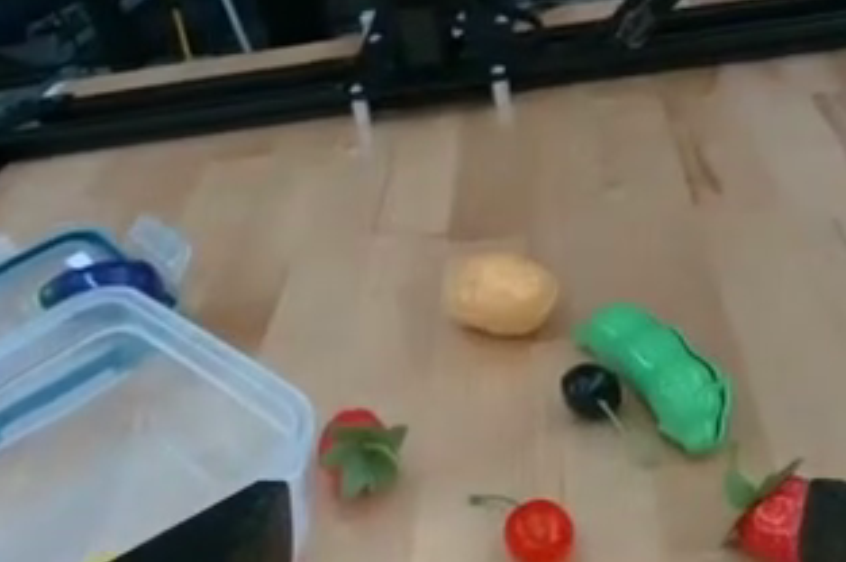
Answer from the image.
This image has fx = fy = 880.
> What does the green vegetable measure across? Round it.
3 cm
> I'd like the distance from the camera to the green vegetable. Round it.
37 cm
